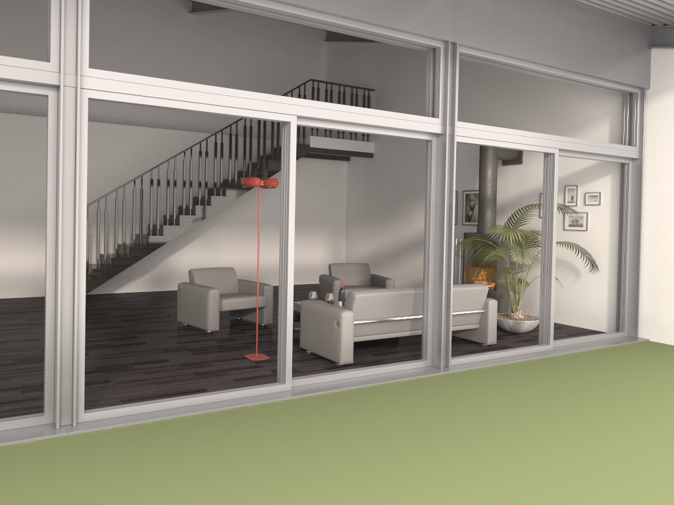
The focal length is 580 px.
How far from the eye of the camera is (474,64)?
9640 millimetres

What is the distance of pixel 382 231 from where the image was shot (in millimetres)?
11777

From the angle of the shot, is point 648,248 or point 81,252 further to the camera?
point 648,248

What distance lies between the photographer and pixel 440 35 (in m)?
5.33

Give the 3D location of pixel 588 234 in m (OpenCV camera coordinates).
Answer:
(3.37, 0.06, 7.82)

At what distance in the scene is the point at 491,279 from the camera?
854 cm

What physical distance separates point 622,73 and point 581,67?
29.9 inches

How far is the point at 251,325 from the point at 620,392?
14.4ft

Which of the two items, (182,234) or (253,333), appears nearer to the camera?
(253,333)

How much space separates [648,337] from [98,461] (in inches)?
252

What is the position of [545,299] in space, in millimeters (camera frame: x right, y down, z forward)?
(2293, 764, 6399)

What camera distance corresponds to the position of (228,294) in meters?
7.38

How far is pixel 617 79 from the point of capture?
677 cm

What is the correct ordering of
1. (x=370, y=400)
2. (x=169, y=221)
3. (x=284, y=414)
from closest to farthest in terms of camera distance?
(x=284, y=414) → (x=370, y=400) → (x=169, y=221)

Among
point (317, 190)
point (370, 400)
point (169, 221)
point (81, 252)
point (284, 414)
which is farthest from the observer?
point (317, 190)

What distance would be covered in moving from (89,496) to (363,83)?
10.6 meters

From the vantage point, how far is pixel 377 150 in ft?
39.1

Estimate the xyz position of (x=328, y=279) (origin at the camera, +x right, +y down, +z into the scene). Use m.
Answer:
(-0.12, 0.73, 8.54)

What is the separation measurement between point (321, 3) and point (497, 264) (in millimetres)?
4962

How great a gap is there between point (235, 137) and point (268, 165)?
79 centimetres

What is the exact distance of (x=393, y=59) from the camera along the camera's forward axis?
11489 millimetres

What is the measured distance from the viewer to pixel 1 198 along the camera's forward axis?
9.42 m

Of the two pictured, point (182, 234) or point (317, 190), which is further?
point (317, 190)
